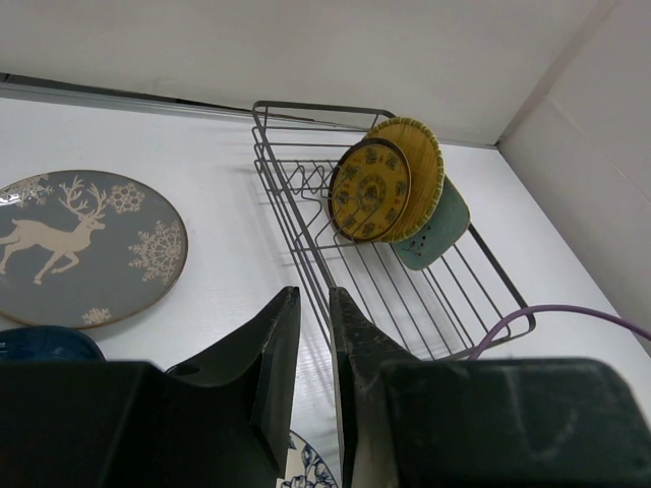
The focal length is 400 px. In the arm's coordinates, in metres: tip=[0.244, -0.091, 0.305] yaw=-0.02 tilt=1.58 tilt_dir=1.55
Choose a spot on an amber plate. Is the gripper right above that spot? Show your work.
Amber plate: pixel (369, 190)
Going straight down, the gripper lands at: (212, 459)
Error right in the picture ≈ 0.153 m
Error up in the picture ≈ 0.349 m
Picture right, in the arm's axes = (cos(yaw), sin(yaw)) = (cos(-0.02), sin(-0.02)) = (1.000, -0.020)
Picture up, in the arm's axes = (-sin(yaw), cos(yaw)) = (0.020, 1.000)
Move = error right * picture right + error up * picture up = 0.153 * (1.000, -0.020) + 0.349 * (0.020, 1.000) = (0.160, 0.346) m
Goal = tip + move = (0.244, -0.091) + (0.160, 0.346) = (0.404, 0.255) m
Distance to move = sqrt(0.160^2 + 0.346^2) = 0.381 m
Lined up (within 0.02 m)? 0.381 >= 0.02, so no
